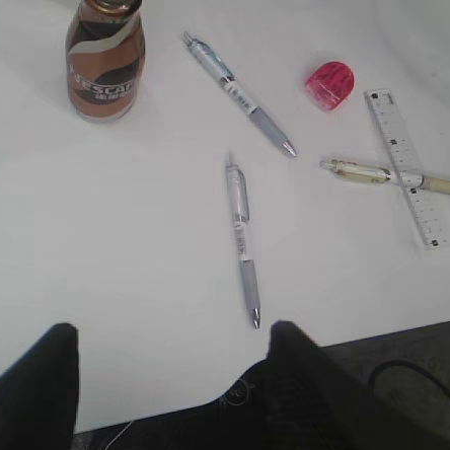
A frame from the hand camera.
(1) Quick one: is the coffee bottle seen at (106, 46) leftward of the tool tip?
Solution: yes
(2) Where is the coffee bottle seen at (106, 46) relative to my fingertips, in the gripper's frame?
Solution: left: 42 millimetres / up: 66 millimetres / forward: 241 millimetres
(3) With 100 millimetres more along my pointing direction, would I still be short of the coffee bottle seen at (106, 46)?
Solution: yes
